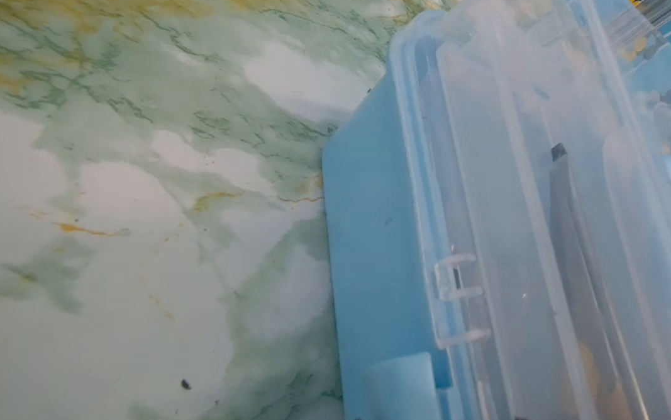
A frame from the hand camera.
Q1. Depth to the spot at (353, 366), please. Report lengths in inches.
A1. Approx. 6.1 inches.

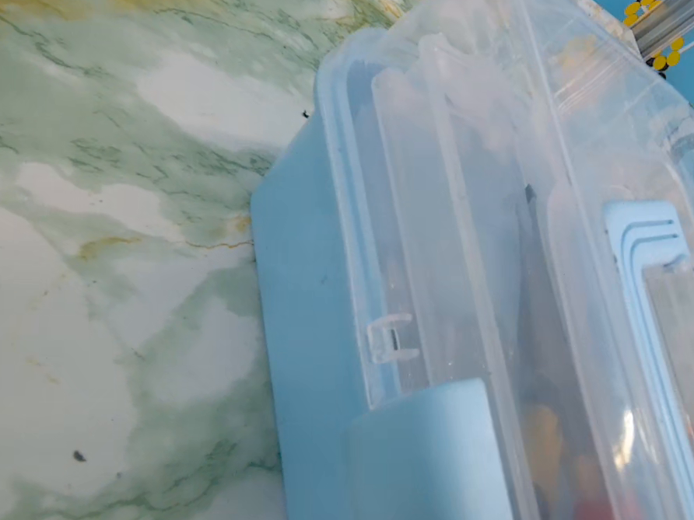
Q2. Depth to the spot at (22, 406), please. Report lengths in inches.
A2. Approx. 6.2 inches.

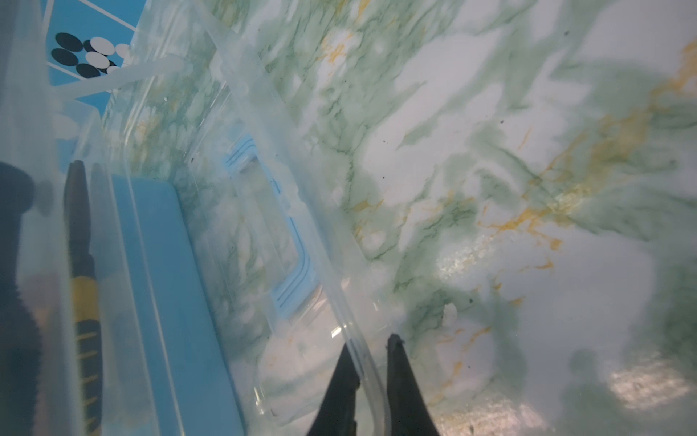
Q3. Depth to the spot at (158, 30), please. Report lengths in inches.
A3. Approx. 11.7 inches.

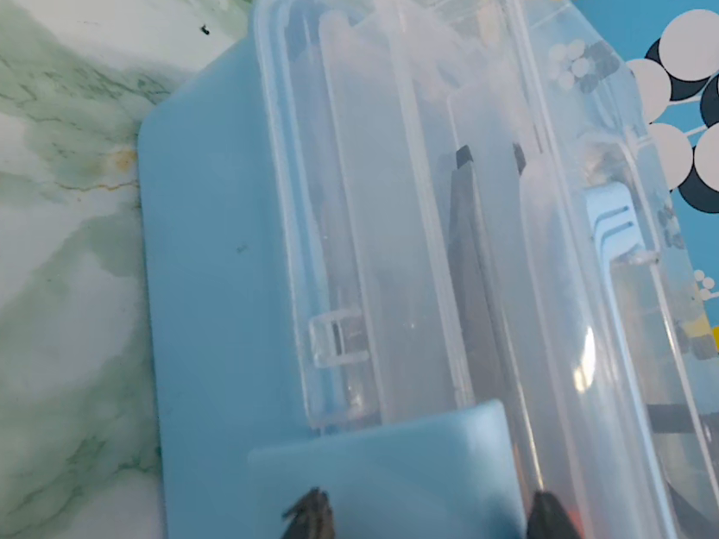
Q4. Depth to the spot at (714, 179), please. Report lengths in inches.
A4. Approx. 23.7 inches.

